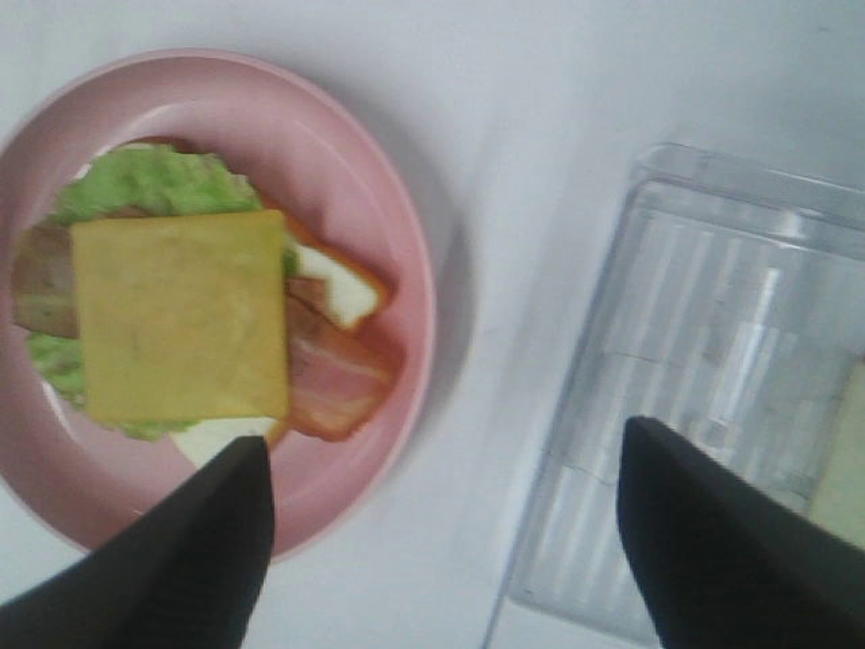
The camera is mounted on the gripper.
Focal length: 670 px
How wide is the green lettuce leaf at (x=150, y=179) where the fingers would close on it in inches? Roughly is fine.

1 inch

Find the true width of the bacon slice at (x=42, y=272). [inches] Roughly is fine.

1 inch

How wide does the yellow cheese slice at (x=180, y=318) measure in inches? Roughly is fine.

3 inches

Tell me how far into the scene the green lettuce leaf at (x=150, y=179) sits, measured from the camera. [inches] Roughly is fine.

10 inches

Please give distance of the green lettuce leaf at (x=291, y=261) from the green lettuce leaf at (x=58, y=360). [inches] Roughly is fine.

4 inches

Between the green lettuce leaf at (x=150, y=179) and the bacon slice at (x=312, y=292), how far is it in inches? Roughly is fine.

3 inches

